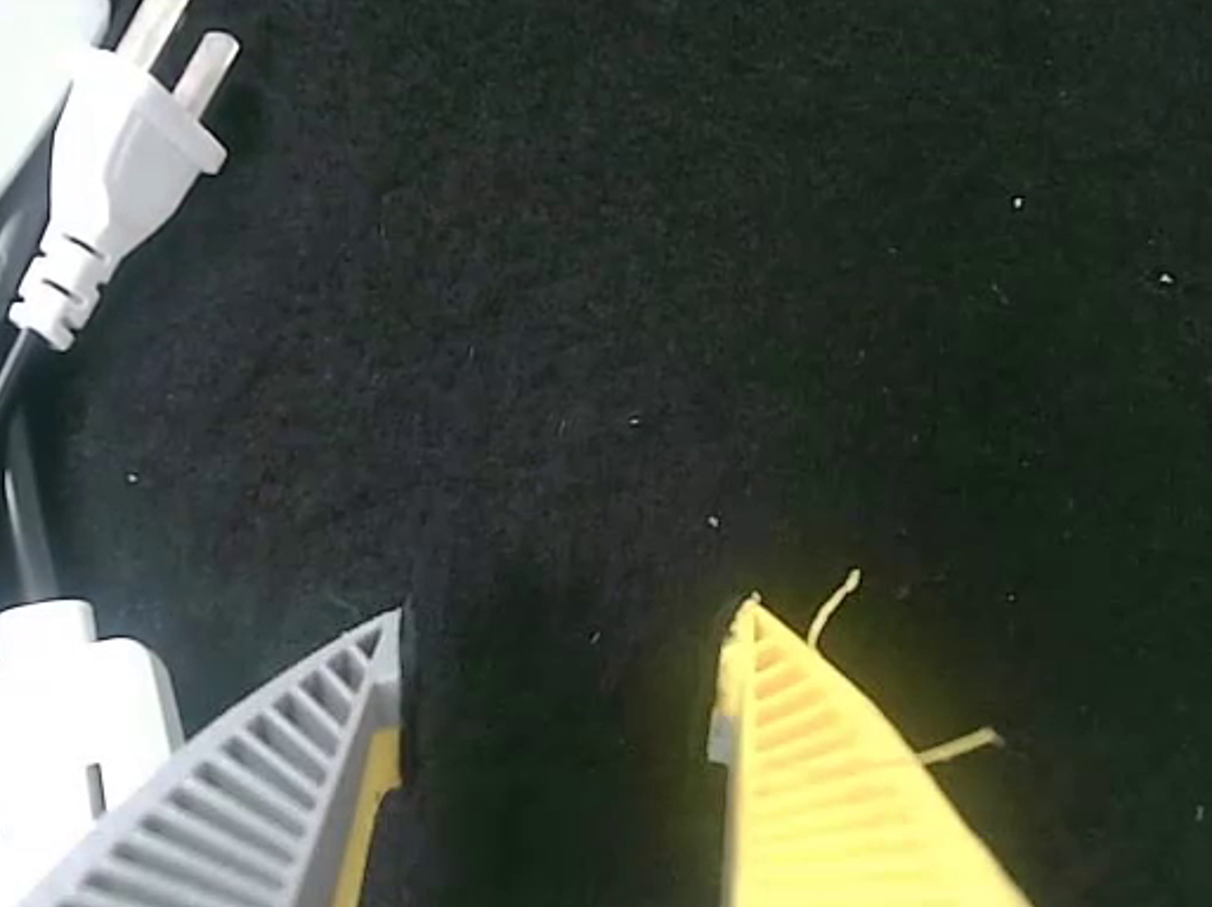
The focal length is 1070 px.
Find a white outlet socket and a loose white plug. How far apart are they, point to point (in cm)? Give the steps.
White outlet socket: pixel (31, 754), depth ≈ 12.5 cm
Loose white plug: pixel (128, 159), depth ≈ 14.5 cm
Difference across the image ≈ 7.5 cm
Depth difference = 14.5 - 12.5 = 2.0 cm
Total distance = √(difference across the image² + depth difference²) = √(7.5² + 2.0²) = 7.8 cm
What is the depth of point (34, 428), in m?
0.151
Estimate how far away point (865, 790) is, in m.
0.100
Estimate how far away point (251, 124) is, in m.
0.167
